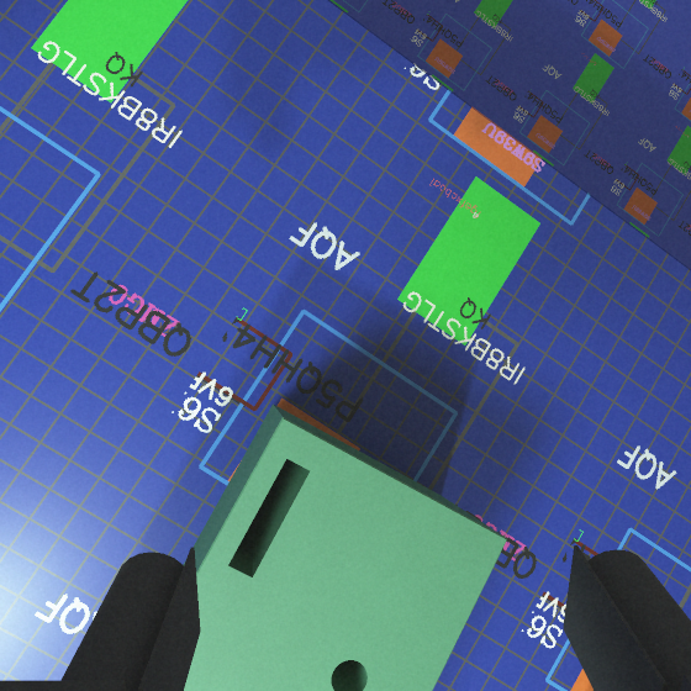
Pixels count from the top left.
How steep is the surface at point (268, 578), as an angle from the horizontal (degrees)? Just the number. 0
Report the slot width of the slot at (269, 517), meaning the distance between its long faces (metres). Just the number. 0.009
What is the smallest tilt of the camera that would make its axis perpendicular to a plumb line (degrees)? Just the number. 80
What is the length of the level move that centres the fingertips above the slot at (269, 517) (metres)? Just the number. 0.019
